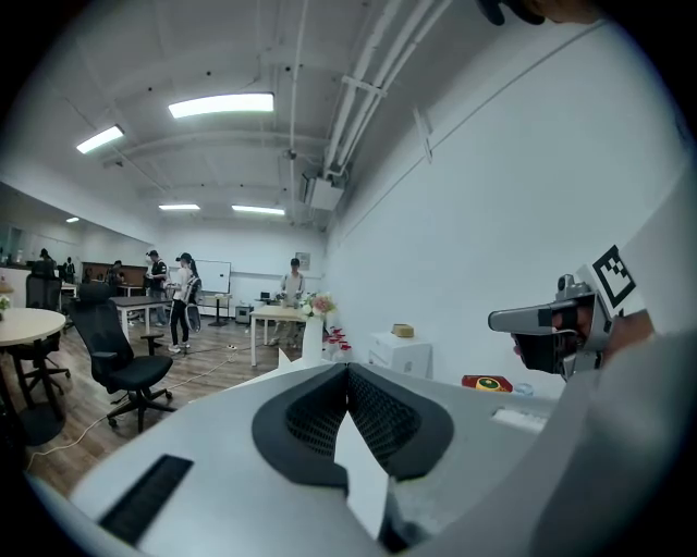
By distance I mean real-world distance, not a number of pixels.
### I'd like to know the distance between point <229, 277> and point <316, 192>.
about 3.97 m

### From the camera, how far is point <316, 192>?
about 2.93 m

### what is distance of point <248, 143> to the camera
about 2.19 m

